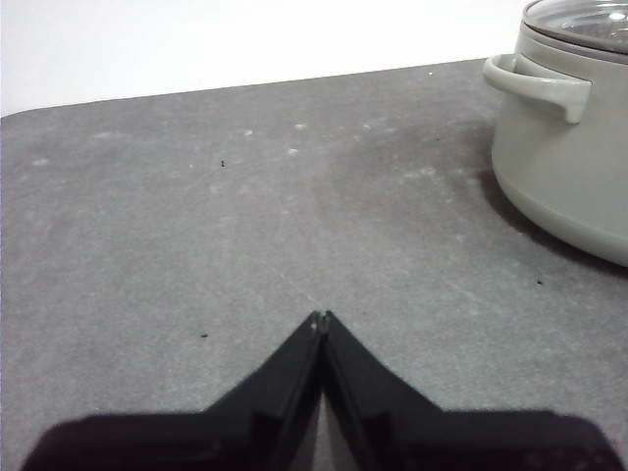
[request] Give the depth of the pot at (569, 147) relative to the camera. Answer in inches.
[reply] about 10.5 inches
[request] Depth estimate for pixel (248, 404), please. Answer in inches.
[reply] about 3.2 inches
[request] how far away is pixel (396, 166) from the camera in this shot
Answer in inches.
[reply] about 17.5 inches
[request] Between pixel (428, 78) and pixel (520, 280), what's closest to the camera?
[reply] pixel (520, 280)
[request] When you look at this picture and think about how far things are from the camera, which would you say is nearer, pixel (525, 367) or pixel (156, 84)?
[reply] pixel (525, 367)
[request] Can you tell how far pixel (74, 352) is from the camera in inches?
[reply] about 10.6 inches
